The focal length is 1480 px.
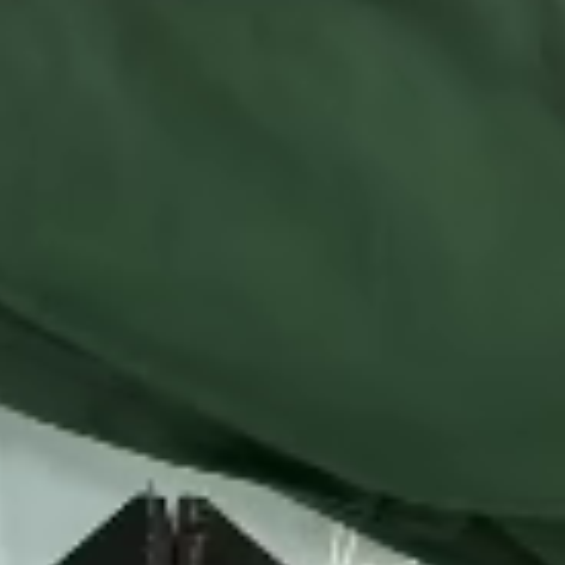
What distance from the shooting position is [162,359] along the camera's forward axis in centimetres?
35.1

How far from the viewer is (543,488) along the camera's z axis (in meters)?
0.395

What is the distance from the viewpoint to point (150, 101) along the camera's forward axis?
347mm

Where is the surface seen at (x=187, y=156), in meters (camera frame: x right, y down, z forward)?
(-0.023, -0.030, 0.350)

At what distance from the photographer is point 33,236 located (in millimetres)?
334

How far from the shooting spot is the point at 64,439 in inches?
14.18

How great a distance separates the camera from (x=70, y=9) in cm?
33.9

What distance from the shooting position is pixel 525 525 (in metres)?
0.402

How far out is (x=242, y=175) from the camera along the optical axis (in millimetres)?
357

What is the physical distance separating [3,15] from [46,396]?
3.49 inches

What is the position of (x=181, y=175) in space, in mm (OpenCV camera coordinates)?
(-24, -25, 350)

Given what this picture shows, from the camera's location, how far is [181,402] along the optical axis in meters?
0.359

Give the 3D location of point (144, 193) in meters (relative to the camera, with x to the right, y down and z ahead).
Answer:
(-0.032, -0.021, 0.345)
